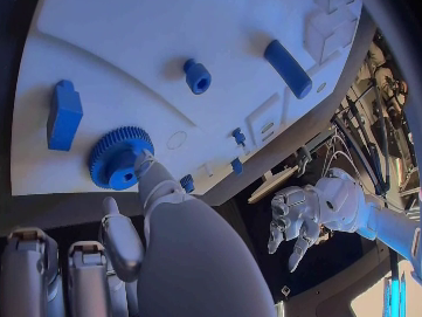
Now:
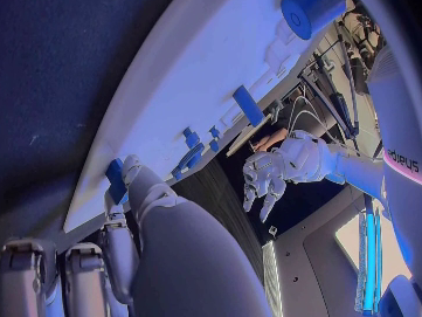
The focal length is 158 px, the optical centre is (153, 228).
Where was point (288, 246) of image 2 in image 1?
[299, 310]
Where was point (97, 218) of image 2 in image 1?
[70, 203]
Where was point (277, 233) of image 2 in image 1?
[290, 294]
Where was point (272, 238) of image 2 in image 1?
[284, 298]
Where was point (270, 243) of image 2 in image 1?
[281, 304]
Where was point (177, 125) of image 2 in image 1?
[173, 42]
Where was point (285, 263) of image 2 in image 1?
out of view
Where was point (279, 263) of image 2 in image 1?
out of view
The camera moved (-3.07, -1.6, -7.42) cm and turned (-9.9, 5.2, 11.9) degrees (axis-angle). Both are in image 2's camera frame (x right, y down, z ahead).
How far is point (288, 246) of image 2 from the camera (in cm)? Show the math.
In image 1: (299, 310)
Lens distortion: too large to triangulate
Depth by eye ~ 222.5 cm
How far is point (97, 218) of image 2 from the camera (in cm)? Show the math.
In image 1: (70, 203)
Lens distortion: too large to triangulate
Depth by eye ~ 22.5 cm
